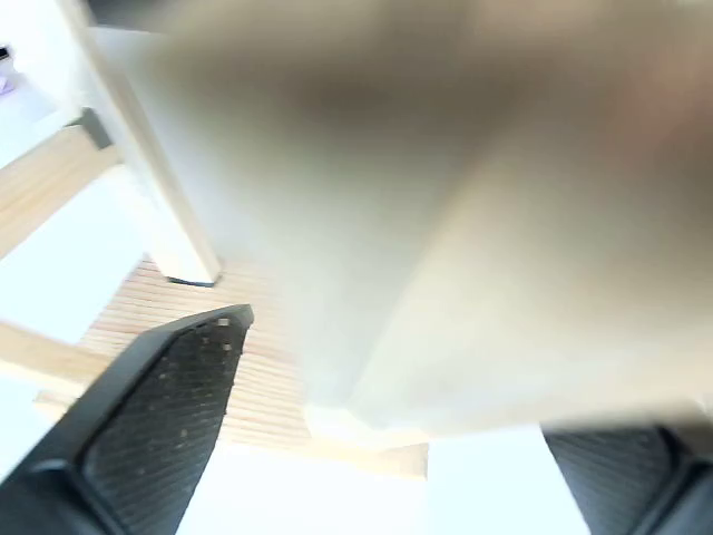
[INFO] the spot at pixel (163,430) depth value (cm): 6.4
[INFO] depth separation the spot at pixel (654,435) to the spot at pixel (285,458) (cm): 12.5
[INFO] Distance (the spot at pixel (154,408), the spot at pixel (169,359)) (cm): 0.9
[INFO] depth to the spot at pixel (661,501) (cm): 6.0
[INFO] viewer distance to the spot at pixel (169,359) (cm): 6.7
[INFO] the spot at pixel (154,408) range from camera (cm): 6.2
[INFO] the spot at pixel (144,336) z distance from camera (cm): 7.1
